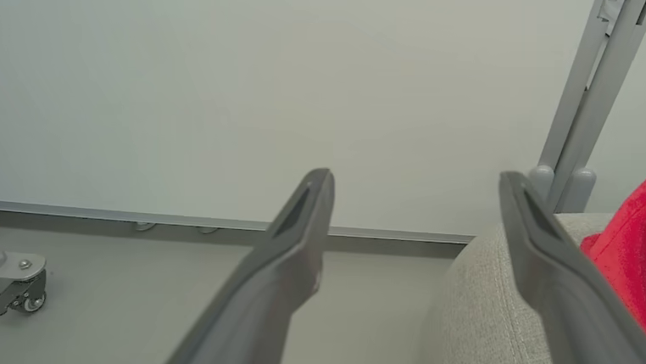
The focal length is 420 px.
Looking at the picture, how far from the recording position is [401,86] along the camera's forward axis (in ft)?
1.82

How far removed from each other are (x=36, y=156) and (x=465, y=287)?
26.34 inches

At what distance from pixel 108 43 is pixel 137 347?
0.41m

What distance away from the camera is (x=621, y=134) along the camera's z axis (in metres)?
0.54

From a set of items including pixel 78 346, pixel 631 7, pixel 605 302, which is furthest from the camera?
pixel 78 346

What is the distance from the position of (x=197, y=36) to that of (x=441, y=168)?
38.6 cm

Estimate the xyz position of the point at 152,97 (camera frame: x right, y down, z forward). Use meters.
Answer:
(-0.232, -0.119, 0.616)

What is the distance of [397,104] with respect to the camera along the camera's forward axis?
22.45 inches

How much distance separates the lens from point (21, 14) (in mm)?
568

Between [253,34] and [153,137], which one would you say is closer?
[253,34]

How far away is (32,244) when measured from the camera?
0.81 m

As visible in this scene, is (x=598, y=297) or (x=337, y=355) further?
(x=337, y=355)

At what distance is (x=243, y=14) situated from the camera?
1.732ft

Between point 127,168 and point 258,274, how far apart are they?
677 millimetres

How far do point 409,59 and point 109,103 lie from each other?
0.42m

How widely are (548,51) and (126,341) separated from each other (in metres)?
0.70

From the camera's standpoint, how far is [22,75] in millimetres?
622

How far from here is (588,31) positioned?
1.547ft

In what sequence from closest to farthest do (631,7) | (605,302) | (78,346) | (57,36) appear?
1. (605,302)
2. (631,7)
3. (57,36)
4. (78,346)

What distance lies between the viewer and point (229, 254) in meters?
0.78

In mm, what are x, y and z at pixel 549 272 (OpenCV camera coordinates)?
(42, 17, 73)

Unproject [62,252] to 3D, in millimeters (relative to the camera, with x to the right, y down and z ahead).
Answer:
(-433, 116, 792)

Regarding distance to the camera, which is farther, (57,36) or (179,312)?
(179,312)
